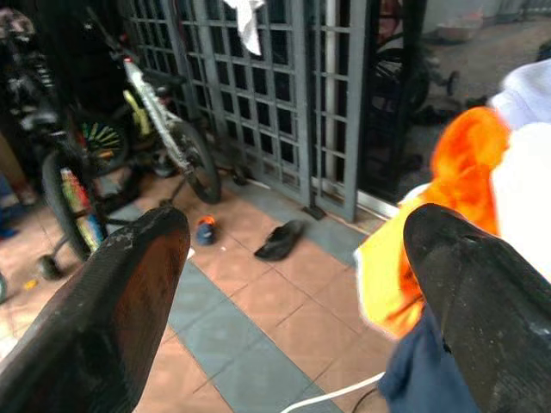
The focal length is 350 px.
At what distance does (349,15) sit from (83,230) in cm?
113.0

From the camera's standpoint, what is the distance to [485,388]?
70 millimetres

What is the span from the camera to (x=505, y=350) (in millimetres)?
63

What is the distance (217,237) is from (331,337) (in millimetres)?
597

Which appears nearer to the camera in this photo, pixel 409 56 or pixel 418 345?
pixel 418 345

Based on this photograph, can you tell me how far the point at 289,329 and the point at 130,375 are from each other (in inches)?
40.32

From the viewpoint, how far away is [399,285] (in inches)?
13.79

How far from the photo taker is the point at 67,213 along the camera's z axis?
3.518ft

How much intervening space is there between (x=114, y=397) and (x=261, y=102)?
1.424 metres

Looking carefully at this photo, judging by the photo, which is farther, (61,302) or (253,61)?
(253,61)

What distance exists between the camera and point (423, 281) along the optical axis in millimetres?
93

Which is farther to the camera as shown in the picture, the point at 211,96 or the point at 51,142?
the point at 211,96

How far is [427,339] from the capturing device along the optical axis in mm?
302

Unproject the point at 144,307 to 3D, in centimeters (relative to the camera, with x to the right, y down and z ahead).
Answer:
(-2.8, 2.1, 7.1)

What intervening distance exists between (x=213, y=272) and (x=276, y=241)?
25.2cm

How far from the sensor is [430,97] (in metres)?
1.105

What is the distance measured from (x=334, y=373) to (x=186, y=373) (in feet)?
1.313

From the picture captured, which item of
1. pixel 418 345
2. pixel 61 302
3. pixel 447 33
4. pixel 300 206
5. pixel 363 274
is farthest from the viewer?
pixel 300 206

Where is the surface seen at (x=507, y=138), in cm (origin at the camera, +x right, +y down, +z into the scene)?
(14.2, -4.2, 21.9)

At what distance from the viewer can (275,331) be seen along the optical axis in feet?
3.382

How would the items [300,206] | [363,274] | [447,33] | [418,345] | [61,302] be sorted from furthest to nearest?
[300,206] → [447,33] → [363,274] → [418,345] → [61,302]

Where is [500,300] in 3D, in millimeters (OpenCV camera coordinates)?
(40, 17, 64)

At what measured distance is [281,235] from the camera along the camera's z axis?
131.0 centimetres
